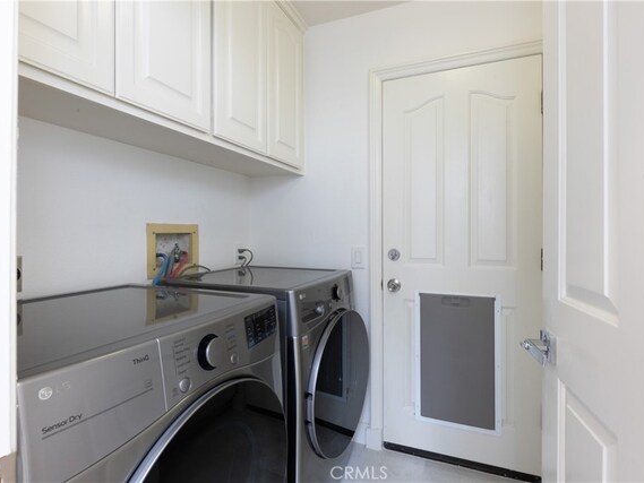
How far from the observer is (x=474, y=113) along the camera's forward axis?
1583 mm

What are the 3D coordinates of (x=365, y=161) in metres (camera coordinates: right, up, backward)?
(0.24, 0.45, -1.81)

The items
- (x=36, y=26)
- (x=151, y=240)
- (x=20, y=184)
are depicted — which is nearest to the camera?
(x=36, y=26)

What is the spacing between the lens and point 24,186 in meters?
1.03

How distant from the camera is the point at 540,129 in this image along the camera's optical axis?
57.5 inches

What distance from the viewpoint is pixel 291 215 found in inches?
78.0

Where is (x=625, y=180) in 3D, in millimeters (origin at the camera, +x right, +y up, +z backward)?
(454, 91, -468)

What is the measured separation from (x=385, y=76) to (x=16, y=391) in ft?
6.15

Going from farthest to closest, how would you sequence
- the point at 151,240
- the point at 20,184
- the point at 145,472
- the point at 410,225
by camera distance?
the point at 410,225 > the point at 151,240 > the point at 20,184 > the point at 145,472

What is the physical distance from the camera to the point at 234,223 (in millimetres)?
1957

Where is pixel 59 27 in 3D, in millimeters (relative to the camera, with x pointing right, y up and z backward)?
(-609, 497, -773)

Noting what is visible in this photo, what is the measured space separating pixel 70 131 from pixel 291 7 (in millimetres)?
1258

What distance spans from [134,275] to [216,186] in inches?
26.0

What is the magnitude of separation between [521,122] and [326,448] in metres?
1.66

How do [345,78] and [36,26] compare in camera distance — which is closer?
[36,26]

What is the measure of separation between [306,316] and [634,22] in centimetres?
104

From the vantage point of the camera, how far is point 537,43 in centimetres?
145

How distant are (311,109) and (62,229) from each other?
4.49ft

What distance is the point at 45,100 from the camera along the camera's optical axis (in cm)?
89

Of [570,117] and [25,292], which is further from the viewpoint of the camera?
[25,292]

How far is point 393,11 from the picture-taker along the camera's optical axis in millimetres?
1735

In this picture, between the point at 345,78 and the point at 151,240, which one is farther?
the point at 345,78

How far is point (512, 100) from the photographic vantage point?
152 centimetres
